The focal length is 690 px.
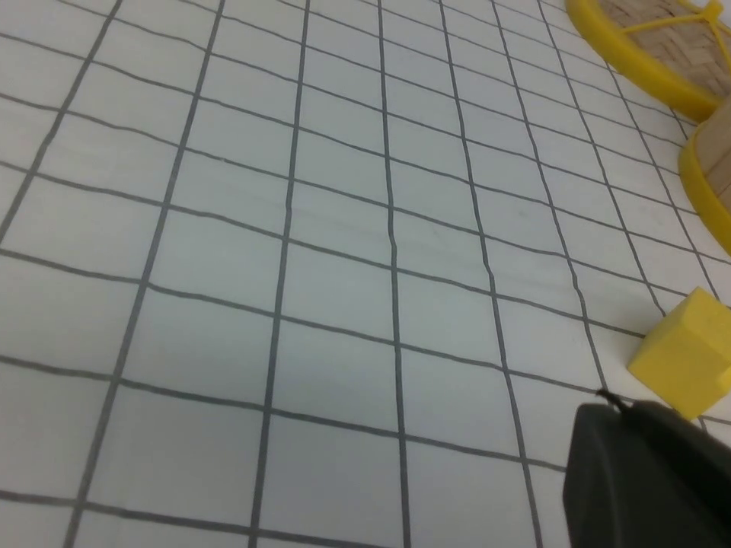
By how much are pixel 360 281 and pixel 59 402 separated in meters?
0.119

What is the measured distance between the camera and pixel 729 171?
40.7 cm

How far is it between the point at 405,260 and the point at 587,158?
18.2cm

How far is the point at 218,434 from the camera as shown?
7.89 inches

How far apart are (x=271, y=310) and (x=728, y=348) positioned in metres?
0.179

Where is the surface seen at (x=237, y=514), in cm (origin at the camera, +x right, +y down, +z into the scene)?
(-3.5, 6.6, 18.6)

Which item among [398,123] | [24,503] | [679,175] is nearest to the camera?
[24,503]

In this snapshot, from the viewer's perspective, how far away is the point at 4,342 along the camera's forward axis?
0.636 ft

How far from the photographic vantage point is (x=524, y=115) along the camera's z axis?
42.0 cm

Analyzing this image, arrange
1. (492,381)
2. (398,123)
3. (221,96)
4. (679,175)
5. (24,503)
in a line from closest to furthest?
(24,503) → (492,381) → (221,96) → (398,123) → (679,175)

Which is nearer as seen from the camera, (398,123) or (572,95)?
(398,123)

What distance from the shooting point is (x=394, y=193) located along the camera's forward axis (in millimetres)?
316

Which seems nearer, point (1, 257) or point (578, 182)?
point (1, 257)

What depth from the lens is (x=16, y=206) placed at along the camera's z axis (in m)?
0.228

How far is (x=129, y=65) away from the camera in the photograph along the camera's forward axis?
0.999ft

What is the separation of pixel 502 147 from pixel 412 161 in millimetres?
71

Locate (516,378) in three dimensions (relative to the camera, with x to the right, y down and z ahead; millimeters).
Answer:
(58, 40, 265)

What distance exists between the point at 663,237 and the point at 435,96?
0.149m

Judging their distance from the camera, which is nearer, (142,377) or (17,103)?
(142,377)

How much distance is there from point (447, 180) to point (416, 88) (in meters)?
0.078

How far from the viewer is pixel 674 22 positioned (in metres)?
0.564

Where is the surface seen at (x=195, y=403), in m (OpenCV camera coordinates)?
(-0.051, 0.039, 0.204)

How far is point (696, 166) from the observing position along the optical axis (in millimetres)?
435
